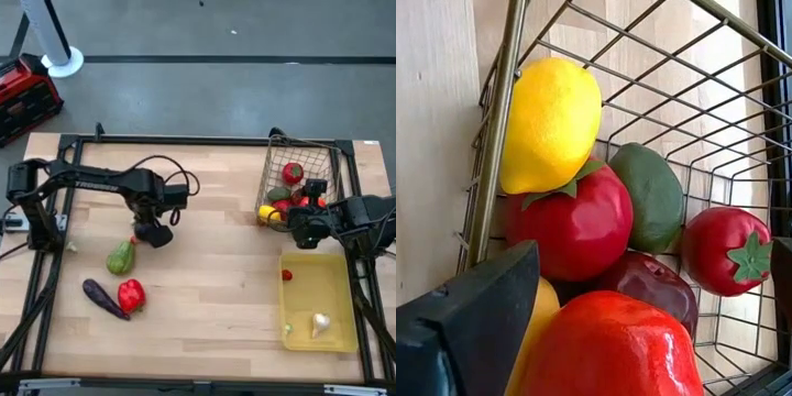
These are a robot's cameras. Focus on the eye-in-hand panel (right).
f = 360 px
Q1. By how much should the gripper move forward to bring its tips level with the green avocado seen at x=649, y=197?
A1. Approx. 11.9 centimetres

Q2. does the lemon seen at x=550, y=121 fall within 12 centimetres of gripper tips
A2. Yes

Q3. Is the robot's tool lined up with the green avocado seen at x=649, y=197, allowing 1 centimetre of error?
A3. No

